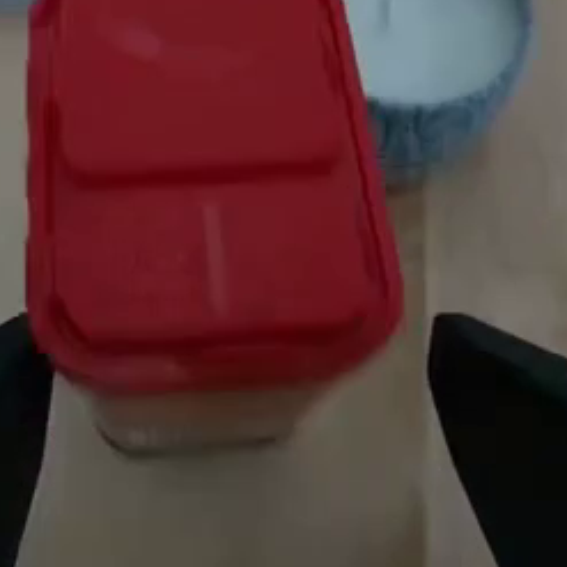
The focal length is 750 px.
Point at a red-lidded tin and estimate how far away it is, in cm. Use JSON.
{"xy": [214, 272], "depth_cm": 9.4}
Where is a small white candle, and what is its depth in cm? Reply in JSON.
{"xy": [428, 1], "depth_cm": 17.4}
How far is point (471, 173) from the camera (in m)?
0.196
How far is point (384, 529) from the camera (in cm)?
16.2
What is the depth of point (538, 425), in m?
0.080
